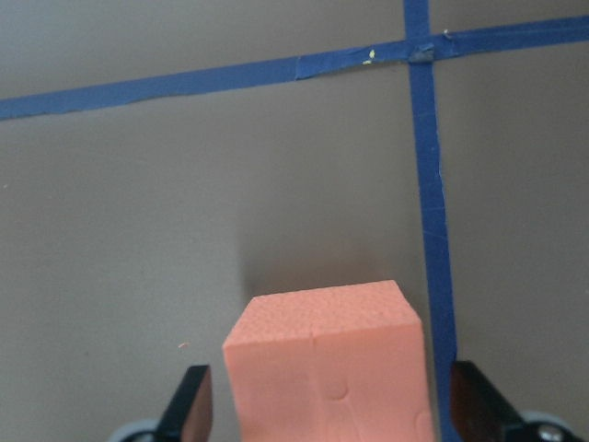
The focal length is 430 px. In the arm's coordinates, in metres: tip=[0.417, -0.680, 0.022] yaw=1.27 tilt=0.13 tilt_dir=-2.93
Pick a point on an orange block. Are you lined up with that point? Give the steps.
Orange block: pixel (326, 363)
Going straight down, the gripper lands at: (328, 376)
Offset right in the image ≈ 0.000 m
Offset up in the image ≈ 0.018 m
Image right, in the arm's axes = (cos(yaw), sin(yaw)) = (cos(1.27), sin(1.27)) = (0.296, 0.955)
Image up, in the arm's axes = (-sin(yaw), cos(yaw)) = (-0.955, 0.296)
Move = offset right · image right + offset up · image up = 0.000 · (0.296, 0.955) + 0.018 · (-0.955, 0.296) = (-0.017, 0.005) m
New position = tip + move = (0.417, -0.680) + (-0.017, 0.005) = (0.400, -0.675) m
Distance to move = √((-0.017)² + 0.005²) = 0.018 m
Lined up (within 0.02 m)? 0.018 < 0.02, so yes
